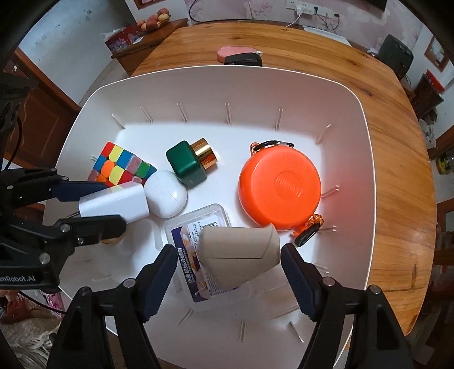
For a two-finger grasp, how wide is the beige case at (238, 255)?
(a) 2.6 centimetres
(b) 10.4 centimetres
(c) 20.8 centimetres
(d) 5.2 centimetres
d
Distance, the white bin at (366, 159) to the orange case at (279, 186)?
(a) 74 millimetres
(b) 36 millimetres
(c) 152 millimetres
a
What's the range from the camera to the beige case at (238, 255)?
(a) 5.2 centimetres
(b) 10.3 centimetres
b
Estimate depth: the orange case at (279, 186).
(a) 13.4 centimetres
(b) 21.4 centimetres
a
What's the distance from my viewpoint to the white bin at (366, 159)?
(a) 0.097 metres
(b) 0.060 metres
a
